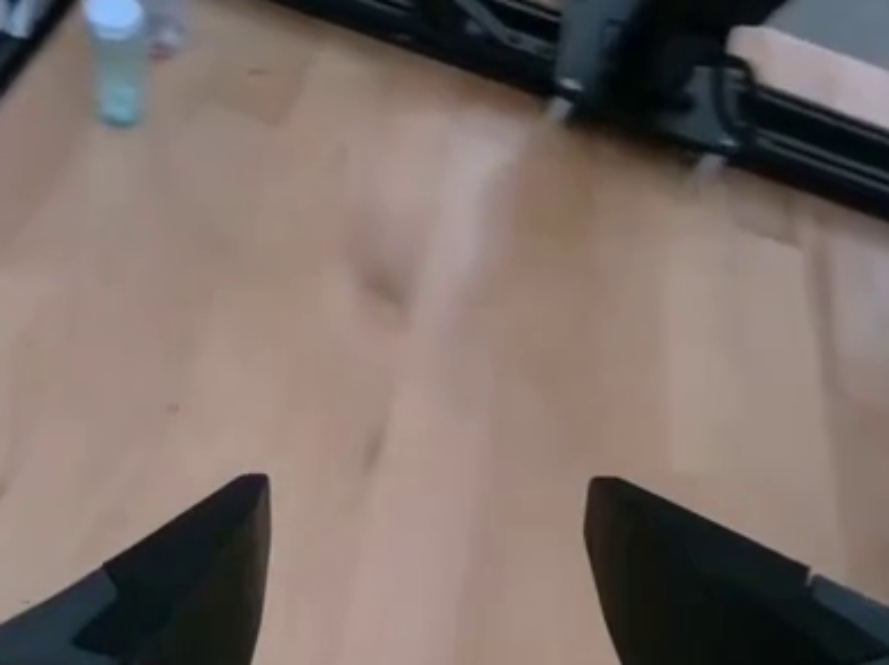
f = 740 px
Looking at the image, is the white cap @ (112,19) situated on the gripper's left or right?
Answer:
Left
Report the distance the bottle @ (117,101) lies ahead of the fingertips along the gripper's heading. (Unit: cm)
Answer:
31.5cm
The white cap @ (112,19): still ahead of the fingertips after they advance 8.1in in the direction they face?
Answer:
Yes
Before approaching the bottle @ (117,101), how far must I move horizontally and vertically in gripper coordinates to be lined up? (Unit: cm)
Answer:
Left 13.6cm and up 6.1cm
